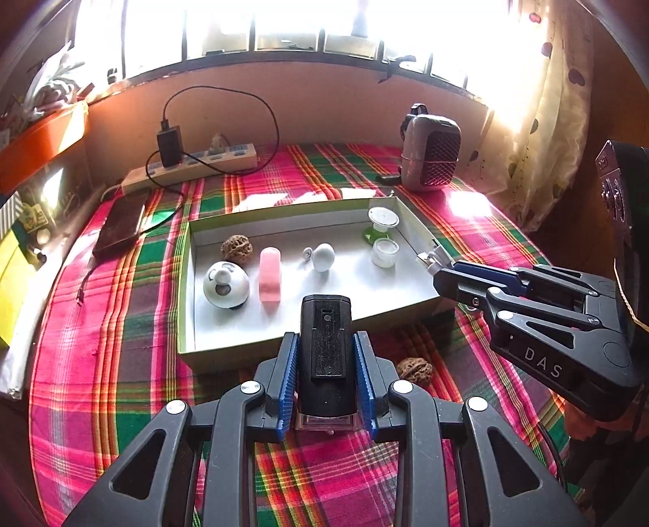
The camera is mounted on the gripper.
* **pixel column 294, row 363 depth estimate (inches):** 4
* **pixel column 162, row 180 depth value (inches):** 13
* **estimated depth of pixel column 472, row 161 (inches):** 26
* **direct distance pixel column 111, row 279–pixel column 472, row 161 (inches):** 36
